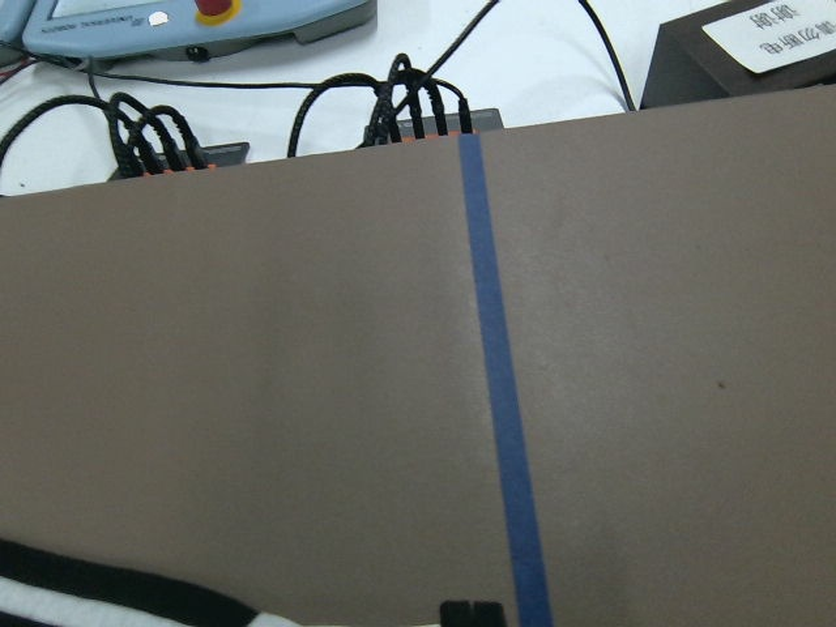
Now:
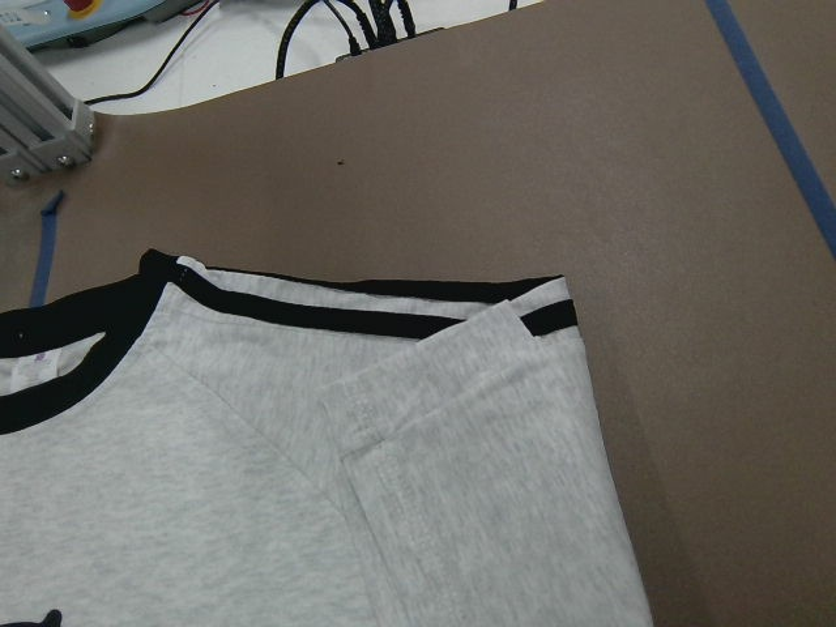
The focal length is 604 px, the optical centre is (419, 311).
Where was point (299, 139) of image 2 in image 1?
out of view
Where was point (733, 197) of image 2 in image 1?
[426, 476]
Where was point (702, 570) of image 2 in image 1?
out of view
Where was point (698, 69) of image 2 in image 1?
[439, 280]
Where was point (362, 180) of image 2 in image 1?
out of view
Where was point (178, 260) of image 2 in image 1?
out of view
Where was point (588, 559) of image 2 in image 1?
out of view
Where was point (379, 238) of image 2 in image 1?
out of view
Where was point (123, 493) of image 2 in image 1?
out of view
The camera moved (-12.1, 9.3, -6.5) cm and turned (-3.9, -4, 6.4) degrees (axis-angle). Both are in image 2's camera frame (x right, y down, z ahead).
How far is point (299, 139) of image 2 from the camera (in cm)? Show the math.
In image 1: out of view, so can't triangulate
Estimated depth ≈ 35.1 cm
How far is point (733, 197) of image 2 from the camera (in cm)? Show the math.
In image 1: (426, 476)
Lens distortion: small
Without the rotation = (426, 476) rotated by (3.9, 4, -6.4) degrees = (484, 429)
Shift in x = 484 - 733 = -249 px
Pixels from centre = 484 - 419 = 65 px
Depth = (focal length · move right - pixels from centre · move ahead) / shift = (604 · (-12.1) - 65 · (-6.5)) / (-249) = (-7308.4 - (-422.5)) / (-249) = -6885.9 / (-249) = 27.7 cm
